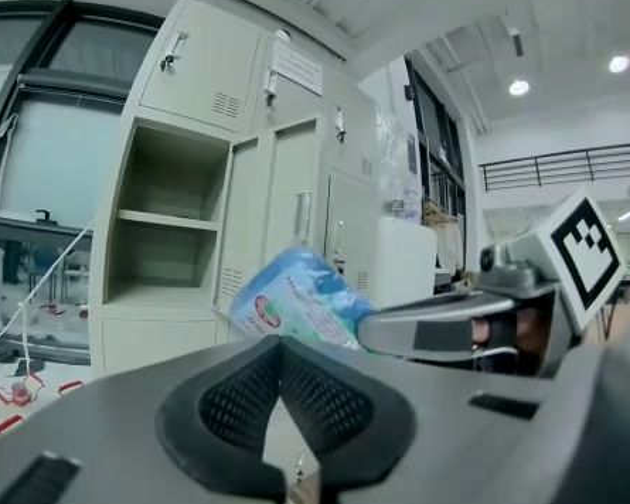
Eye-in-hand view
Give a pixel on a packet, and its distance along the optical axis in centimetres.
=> [300, 299], 16 cm
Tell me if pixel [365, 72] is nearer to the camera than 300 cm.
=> Yes.
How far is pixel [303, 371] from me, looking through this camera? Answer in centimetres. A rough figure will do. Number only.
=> 9
